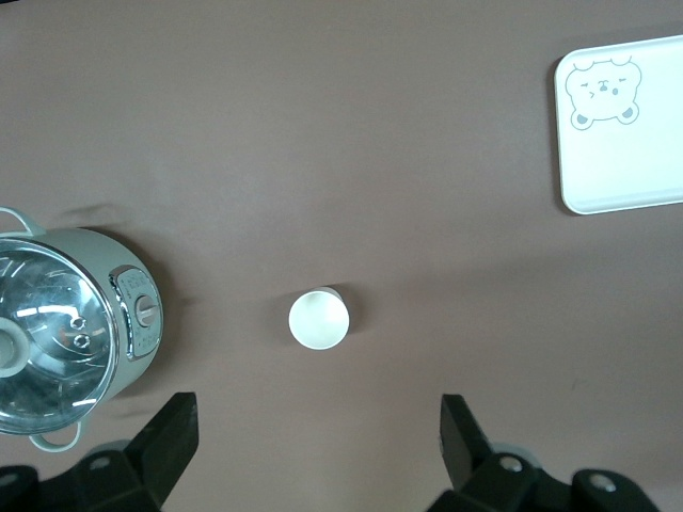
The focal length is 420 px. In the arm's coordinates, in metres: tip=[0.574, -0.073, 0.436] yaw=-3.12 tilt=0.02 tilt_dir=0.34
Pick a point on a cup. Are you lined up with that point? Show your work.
Cup: at (319, 319)
Spot straight below the gripper: (344, 274)
Error right in the image ≈ -0.032 m
Error up in the image ≈ -0.050 m
Image right, in the arm's axes = (cos(yaw), sin(yaw)) = (cos(-3.12), sin(-3.12)) = (-1.000, -0.022)
Image up, in the arm's axes = (-sin(yaw), cos(yaw)) = (0.022, -1.000)
Move = error right · image right + error up · image up = -0.032 · (-1.000, -0.022) + (-0.050) · (0.022, -1.000) = (0.031, 0.051) m
Goal = tip + move = (0.574, -0.073) + (0.031, 0.051) = (0.605, -0.022) m
Distance to move = √(0.031² + 0.051²) = 0.060 m
Lined up (within 0.02 m)? 0.060 ≥ 0.02, so no
